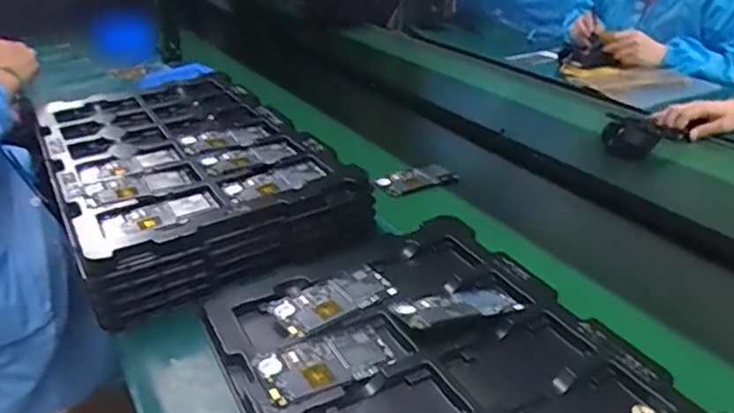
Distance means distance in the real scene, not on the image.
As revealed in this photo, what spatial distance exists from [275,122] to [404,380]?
19.66 inches

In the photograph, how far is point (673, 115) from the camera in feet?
3.58

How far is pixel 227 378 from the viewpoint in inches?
21.78

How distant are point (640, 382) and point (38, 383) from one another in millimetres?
1012

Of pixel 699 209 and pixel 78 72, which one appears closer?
pixel 699 209

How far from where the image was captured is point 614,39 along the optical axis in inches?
57.62

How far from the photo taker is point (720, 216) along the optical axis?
1.09 m

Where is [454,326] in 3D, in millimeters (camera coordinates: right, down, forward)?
(84, 114, 587)

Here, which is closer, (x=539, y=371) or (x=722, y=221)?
(x=539, y=371)

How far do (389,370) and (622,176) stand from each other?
2.499ft

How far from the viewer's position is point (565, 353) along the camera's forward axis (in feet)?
1.85

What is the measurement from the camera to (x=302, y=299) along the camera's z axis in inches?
24.72

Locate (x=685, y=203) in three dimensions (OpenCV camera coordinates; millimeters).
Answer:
(575, -6, 1112)

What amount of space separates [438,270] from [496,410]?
0.721 ft

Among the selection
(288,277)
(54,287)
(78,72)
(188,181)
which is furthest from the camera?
(78,72)

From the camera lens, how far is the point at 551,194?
3.910 ft

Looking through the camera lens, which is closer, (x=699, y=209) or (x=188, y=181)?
(x=188, y=181)

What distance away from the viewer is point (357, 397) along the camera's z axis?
528 millimetres

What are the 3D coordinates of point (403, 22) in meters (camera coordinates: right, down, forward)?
(0.111, -0.556, 1.858)

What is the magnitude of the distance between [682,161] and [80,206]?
971mm

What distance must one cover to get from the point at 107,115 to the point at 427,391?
0.74 meters

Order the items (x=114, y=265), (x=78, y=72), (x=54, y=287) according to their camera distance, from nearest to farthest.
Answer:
(x=114, y=265)
(x=54, y=287)
(x=78, y=72)

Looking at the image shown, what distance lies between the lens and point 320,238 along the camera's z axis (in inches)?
28.41
